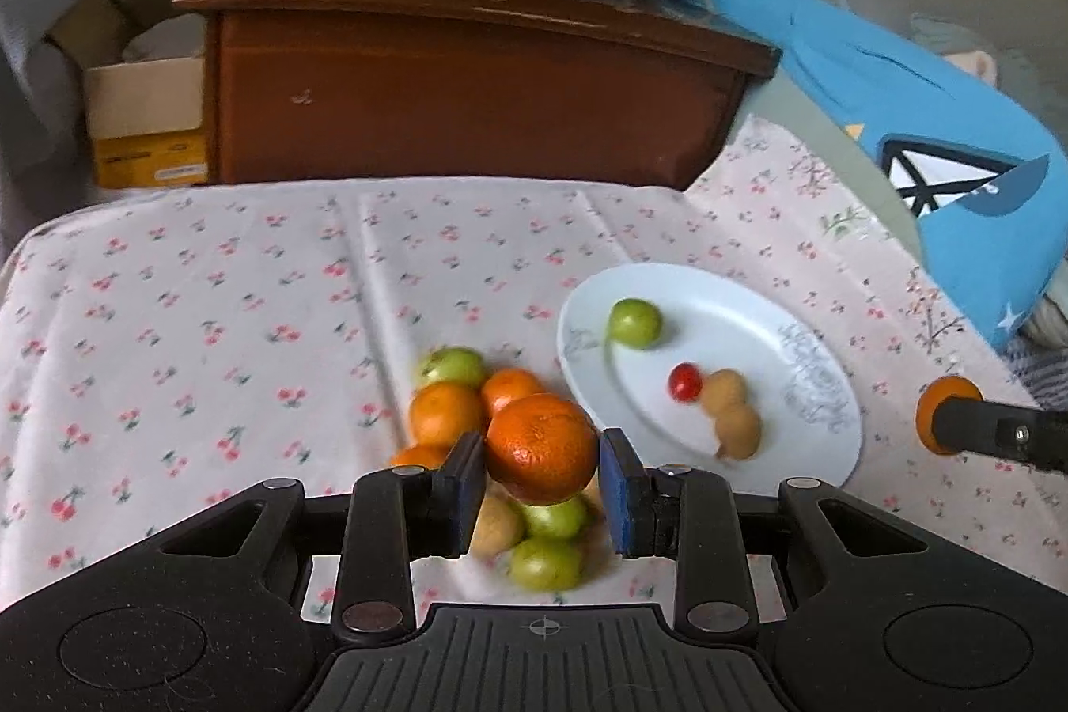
can you tell me if the cardboard box @ (143, 119) is down or up from the green fruit @ (634, 322) in the picture?
Answer:
Up
Is the green fruit @ (634, 322) narrower than 8 centimetres or not?
Answer:
Yes
With respect to the green fruit @ (634, 322), what is the relative position of the brown wooden cabinet @ (466, 96) along the camera's left/right, up/down and forward/back axes? (in cm)
Answer:
Left: 11.2 centimetres, up: 16.7 centimetres, forward: 8.1 centimetres
To bring the brown wooden cabinet @ (466, 96) to the cardboard box @ (143, 119), is the motion to the right or to the left in the image?
Answer:
Left
Relative to the orange tangerine @ (543, 450), where is the green fruit @ (634, 322) along the camera's left/right, up/down and forward/back axes? (in cm)
Answer:
Right: 5.2 centimetres, up: 2.5 centimetres, forward: 20.0 centimetres
